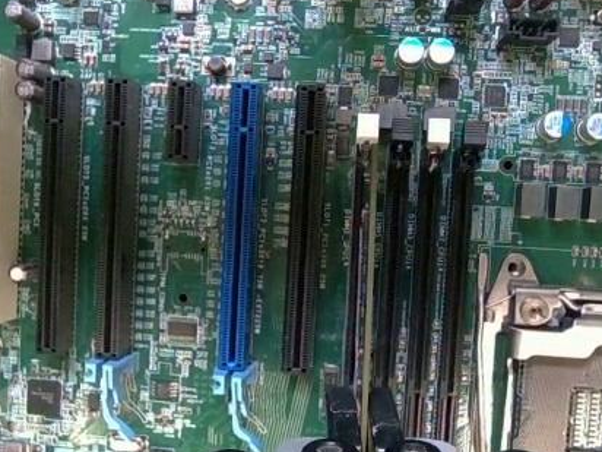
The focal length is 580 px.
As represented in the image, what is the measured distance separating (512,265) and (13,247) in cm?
16.2

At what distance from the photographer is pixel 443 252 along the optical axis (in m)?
0.181

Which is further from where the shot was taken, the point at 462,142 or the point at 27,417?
the point at 27,417

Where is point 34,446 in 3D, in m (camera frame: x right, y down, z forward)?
(-0.091, 0.076, 0.195)

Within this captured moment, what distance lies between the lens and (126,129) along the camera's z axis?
7.28 inches

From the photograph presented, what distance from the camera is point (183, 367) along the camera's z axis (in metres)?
0.191

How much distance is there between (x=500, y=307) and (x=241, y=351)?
0.082 metres

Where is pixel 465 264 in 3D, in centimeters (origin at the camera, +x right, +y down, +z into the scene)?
(5.1, 1.2, 17.9)

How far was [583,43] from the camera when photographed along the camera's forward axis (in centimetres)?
17.8

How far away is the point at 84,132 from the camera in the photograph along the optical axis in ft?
0.632

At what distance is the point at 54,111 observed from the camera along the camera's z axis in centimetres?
18.4

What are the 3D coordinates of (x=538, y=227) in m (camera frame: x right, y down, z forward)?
(0.075, 0.001, 0.180)

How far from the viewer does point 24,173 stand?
7.64 inches

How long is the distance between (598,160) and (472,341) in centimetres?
6.9

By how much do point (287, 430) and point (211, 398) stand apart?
0.027 m

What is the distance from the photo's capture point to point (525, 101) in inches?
7.08

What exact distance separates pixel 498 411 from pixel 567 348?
0.029m

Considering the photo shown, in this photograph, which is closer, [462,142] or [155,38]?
[462,142]

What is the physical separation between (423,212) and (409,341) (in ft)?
0.134

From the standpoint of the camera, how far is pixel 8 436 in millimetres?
197

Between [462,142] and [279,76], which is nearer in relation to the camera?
[462,142]
